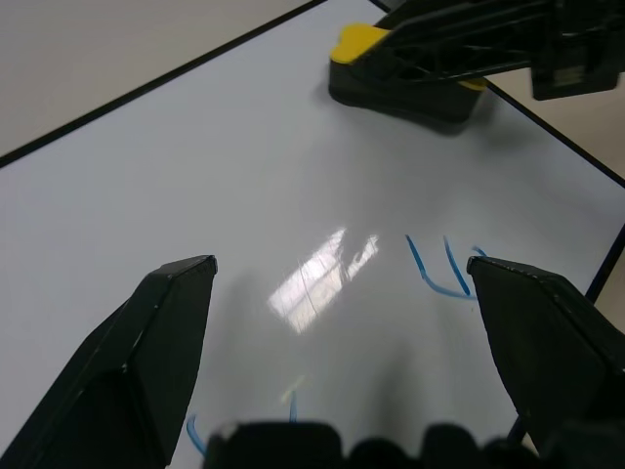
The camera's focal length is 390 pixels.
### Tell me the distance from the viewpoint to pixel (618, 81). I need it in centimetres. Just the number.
13

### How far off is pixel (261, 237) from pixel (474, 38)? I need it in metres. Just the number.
0.11

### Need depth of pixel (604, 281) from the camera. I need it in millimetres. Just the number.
171

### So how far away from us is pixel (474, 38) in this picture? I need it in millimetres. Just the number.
135

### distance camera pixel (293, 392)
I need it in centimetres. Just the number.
13

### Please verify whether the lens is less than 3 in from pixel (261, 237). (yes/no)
No

